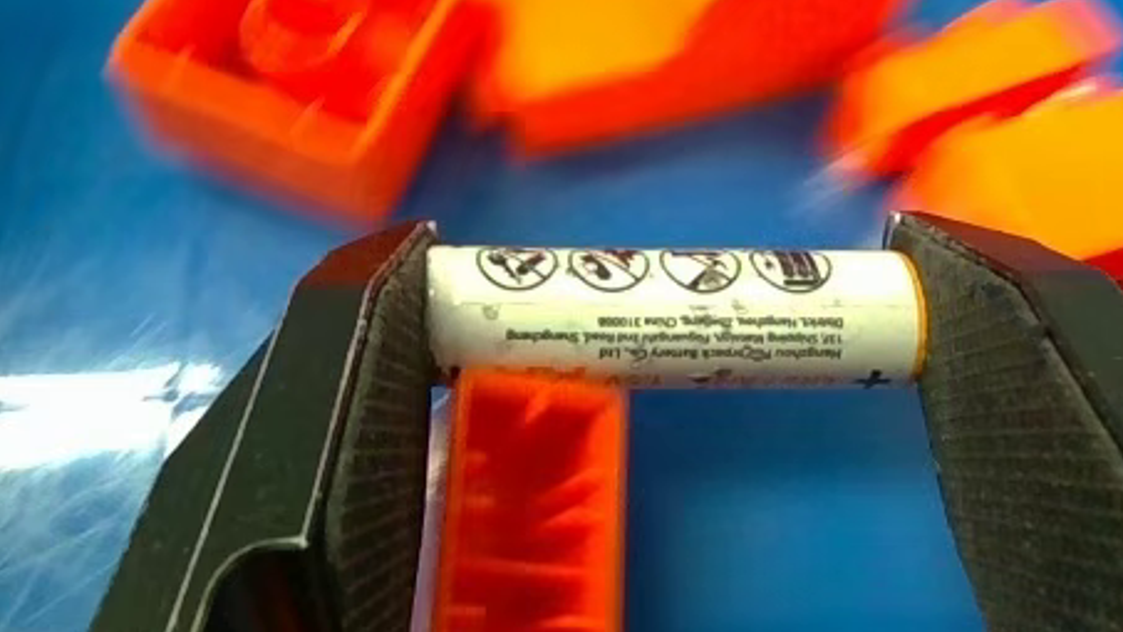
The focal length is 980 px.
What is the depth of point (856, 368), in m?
0.097
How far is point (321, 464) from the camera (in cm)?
6.5
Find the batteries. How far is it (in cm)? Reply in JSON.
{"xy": [670, 313], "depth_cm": 9.7}
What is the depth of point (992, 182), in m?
0.112
